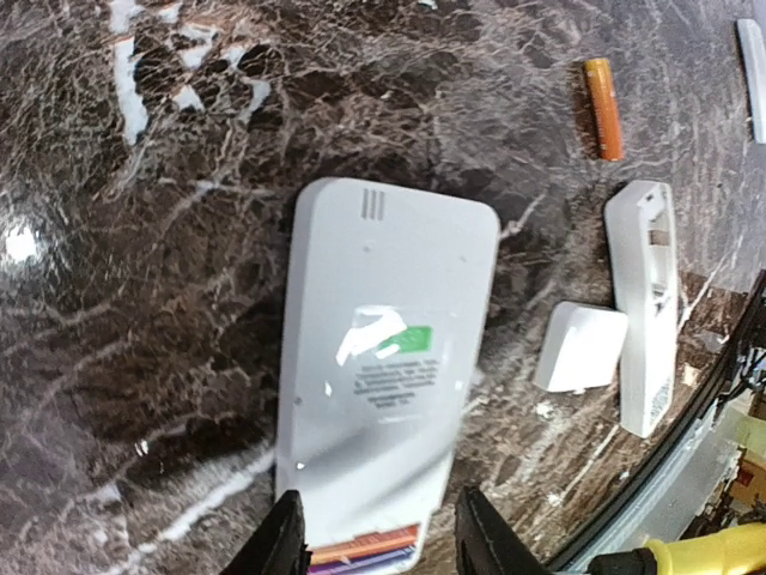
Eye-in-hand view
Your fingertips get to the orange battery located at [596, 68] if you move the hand 0.086m right, 0.114m up and 0.093m forward.
